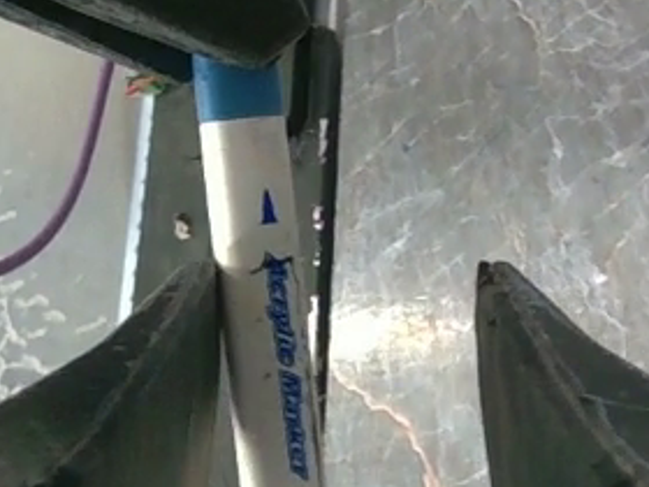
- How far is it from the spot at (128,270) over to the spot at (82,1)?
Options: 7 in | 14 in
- 14 in
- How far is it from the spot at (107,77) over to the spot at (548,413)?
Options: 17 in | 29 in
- 17 in
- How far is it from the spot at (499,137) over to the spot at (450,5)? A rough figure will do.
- 2 in.
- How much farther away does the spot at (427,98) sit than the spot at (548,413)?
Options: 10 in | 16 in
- 10 in
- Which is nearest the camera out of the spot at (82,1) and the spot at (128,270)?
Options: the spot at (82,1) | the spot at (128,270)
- the spot at (82,1)
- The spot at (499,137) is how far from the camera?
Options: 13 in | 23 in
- 13 in
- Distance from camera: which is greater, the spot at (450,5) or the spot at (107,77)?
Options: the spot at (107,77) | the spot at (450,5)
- the spot at (107,77)
